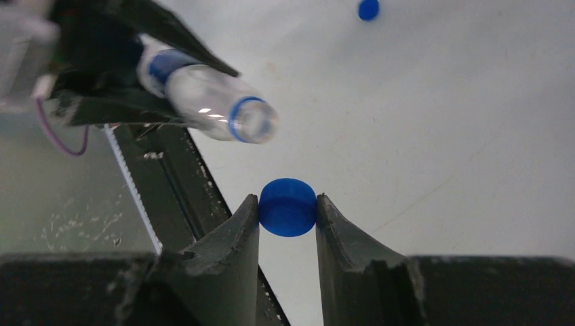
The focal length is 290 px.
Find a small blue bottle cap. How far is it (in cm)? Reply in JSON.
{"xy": [288, 216], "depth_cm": 13.6}
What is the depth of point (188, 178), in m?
0.453
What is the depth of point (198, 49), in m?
0.216
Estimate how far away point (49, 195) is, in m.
0.515
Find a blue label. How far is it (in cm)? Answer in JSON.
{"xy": [170, 59], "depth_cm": 23.7}
